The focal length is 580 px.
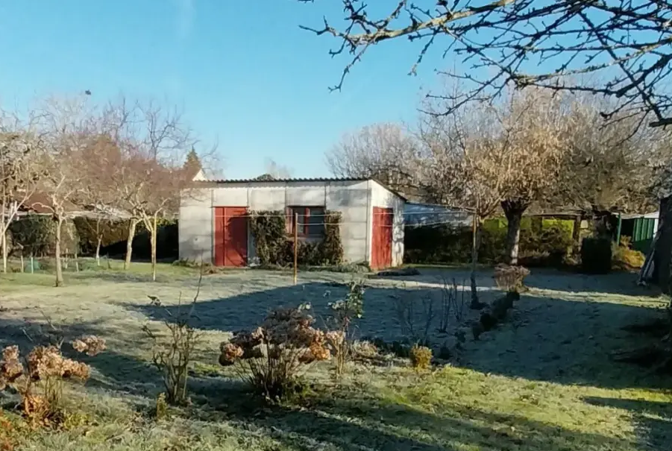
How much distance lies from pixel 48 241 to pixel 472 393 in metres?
18.7

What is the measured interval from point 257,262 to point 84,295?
365 inches

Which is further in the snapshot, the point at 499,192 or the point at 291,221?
the point at 291,221

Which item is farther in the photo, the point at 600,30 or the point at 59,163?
the point at 59,163

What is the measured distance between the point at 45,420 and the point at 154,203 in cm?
1481

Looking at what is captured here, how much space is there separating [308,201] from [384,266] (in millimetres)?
3555

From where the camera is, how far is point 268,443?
3.54 metres

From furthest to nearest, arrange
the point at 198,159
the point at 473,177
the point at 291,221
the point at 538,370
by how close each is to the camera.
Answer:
the point at 198,159
the point at 291,221
the point at 473,177
the point at 538,370

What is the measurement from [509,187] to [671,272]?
1102cm

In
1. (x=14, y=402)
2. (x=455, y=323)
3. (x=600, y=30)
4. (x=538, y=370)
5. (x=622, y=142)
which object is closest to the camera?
(x=600, y=30)

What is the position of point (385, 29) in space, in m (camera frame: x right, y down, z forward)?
(0.18, -0.73, 2.15)

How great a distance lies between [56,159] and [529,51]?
1358cm

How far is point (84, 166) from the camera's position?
1763 cm

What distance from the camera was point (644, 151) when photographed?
18674 mm

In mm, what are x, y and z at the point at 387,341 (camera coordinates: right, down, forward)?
(623, 1413, 7137)

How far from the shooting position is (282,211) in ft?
64.5

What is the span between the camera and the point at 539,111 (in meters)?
17.7

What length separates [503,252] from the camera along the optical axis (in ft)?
68.2

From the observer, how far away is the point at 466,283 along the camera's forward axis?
46.9ft

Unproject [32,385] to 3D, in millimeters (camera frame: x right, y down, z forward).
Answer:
(-2168, 1147, 4020)

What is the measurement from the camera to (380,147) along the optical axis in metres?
32.6

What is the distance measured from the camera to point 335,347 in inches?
205

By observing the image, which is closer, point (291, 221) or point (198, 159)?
point (291, 221)
